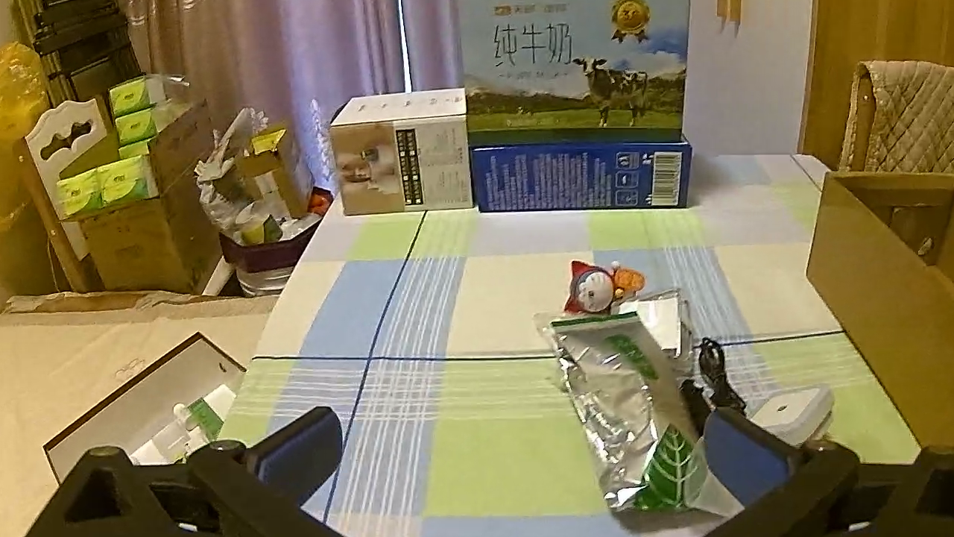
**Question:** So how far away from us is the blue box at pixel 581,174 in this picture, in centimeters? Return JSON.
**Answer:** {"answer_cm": 70.6}

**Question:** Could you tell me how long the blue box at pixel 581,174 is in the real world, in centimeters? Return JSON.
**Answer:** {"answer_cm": 28.5}

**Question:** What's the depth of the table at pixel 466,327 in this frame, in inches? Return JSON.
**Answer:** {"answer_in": 21.3}

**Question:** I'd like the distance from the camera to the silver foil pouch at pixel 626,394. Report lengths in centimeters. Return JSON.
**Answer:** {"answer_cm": 39.3}

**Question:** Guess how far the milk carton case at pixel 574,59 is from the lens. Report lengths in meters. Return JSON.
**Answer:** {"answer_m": 0.628}

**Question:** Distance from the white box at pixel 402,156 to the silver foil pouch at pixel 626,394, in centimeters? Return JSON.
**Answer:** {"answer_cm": 45.5}

